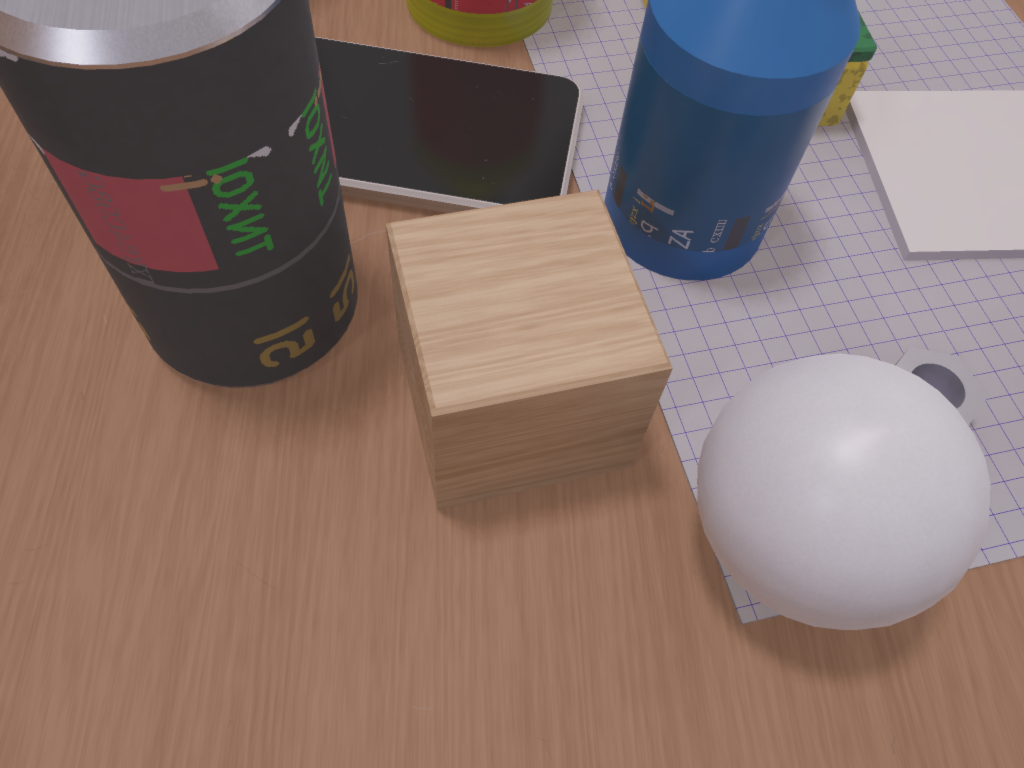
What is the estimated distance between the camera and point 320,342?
0.245 meters

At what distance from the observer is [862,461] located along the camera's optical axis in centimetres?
17.4

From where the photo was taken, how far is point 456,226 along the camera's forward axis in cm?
21.2

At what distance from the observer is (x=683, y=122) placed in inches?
8.94

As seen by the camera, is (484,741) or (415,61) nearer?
(484,741)

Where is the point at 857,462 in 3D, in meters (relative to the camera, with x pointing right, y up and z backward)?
(0.072, -0.016, -0.174)

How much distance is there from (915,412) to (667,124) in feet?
0.340

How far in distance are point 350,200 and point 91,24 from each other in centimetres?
14.4

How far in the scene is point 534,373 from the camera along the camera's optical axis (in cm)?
19.1

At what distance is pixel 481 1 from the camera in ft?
1.034

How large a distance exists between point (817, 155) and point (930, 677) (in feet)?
0.617

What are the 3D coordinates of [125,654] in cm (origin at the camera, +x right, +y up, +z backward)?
(-9.7, -6.8, -21.0)

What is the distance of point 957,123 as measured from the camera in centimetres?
31.9

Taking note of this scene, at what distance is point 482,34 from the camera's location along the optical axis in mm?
328

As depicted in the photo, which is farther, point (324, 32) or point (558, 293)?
point (324, 32)

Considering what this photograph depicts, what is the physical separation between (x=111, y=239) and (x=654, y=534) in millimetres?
158

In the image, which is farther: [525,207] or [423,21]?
[423,21]
